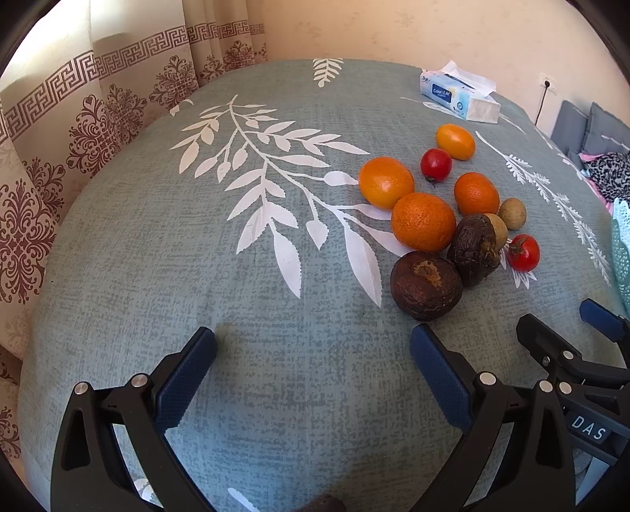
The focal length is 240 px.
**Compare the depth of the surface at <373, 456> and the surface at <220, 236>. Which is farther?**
the surface at <220, 236>

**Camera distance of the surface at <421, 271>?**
approximately 11.2 centimetres

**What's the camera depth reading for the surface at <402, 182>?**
approximately 14.2 centimetres

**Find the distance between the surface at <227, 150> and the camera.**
approximately 21.5 centimetres

